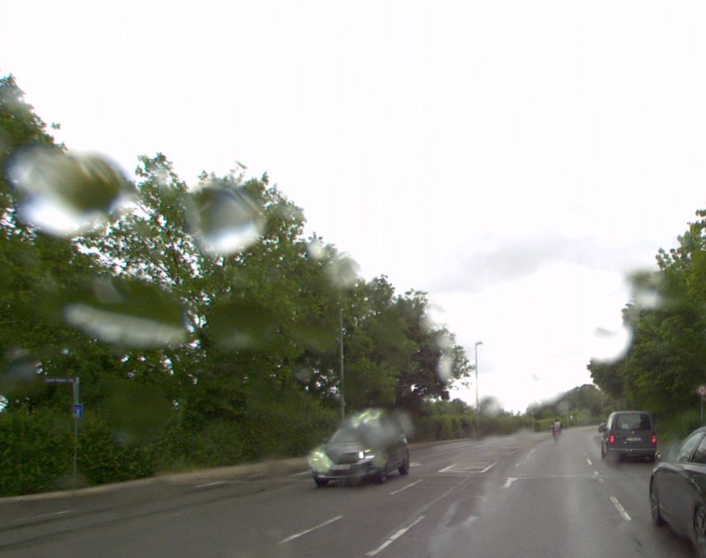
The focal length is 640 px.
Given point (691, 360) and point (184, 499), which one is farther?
point (691, 360)

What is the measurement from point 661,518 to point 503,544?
2329mm

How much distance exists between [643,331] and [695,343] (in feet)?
12.0

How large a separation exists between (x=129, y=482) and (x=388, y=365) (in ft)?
70.6

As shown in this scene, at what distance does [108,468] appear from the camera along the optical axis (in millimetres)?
21562

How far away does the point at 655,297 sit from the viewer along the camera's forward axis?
118 ft

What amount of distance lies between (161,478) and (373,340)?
22649 millimetres

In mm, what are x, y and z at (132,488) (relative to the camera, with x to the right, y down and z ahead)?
(-6354, 6158, 19866)

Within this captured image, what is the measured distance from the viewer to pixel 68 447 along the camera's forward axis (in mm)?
21207

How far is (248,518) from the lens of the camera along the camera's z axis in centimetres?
1056

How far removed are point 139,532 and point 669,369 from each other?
3153 cm

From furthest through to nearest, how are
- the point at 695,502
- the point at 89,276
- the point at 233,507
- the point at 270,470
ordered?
the point at 89,276
the point at 270,470
the point at 233,507
the point at 695,502

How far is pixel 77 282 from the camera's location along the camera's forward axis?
2438cm

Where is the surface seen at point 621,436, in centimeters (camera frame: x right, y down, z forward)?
(911, 514, 2012)

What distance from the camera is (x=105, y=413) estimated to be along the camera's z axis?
2339 cm

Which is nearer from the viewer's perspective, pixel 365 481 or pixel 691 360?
pixel 365 481

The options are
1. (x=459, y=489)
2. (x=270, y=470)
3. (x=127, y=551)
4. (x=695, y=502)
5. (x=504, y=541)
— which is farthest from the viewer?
(x=270, y=470)

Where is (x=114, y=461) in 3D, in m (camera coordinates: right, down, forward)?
(-7.40, 5.79, 21.68)

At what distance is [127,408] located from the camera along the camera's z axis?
23507 mm

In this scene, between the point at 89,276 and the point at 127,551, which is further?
the point at 89,276

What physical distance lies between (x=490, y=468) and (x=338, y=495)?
22.2ft

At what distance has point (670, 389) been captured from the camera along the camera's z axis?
113 feet

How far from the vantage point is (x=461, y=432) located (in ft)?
206
